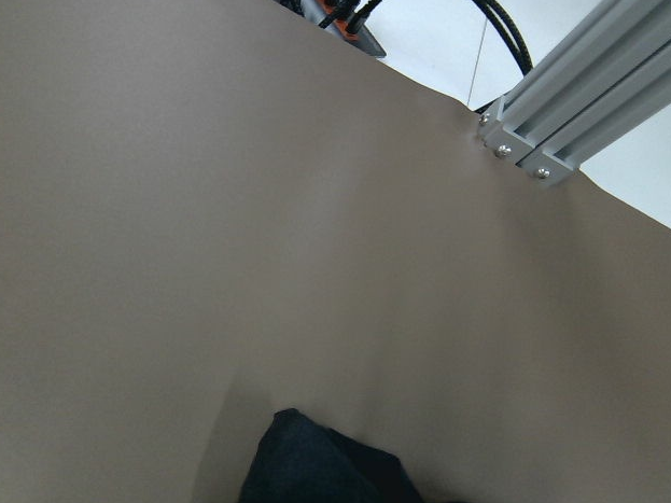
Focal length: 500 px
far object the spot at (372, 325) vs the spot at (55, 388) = spot at (372, 325)
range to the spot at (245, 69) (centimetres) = 30.9
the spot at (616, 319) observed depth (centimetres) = 34.6
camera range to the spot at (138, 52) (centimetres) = 28.5
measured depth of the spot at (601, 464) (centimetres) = 29.2
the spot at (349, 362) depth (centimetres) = 26.0
